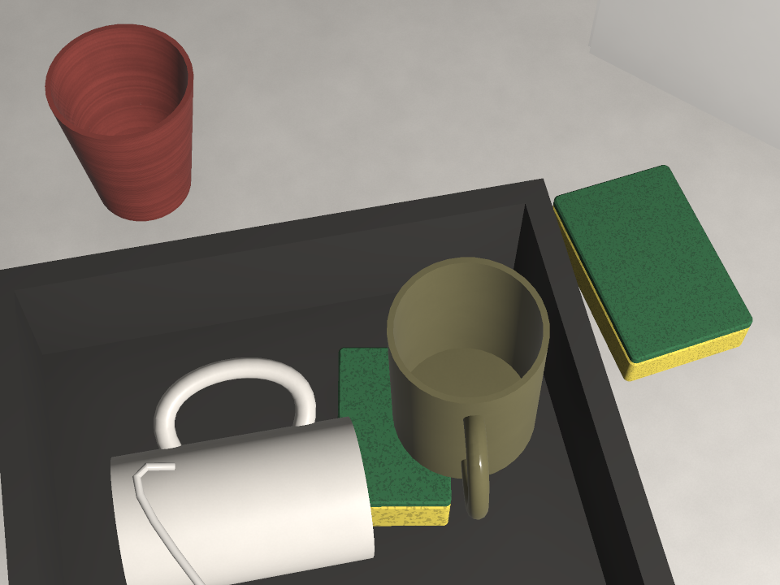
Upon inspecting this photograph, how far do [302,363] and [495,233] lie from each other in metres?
0.130

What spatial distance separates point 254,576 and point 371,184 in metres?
0.283

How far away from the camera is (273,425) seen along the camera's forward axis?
750 mm

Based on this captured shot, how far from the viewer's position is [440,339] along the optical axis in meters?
0.713

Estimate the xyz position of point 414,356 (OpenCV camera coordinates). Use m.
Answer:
(0.013, 0.033, 0.710)

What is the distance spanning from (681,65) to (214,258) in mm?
323

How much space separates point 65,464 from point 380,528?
0.173 meters

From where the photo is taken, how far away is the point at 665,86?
0.869 m

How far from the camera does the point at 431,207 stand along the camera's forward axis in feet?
2.416

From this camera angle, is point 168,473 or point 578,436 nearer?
point 168,473

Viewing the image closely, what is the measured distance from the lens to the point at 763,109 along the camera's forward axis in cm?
83.3

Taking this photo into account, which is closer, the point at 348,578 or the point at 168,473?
the point at 168,473

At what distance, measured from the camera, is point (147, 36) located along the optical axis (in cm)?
76.9

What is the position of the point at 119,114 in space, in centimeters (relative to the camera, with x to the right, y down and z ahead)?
(-16.1, -10.6, 81.7)

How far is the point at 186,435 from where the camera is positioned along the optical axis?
2.447ft

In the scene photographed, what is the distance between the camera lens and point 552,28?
898 mm

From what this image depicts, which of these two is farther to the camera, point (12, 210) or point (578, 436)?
point (12, 210)
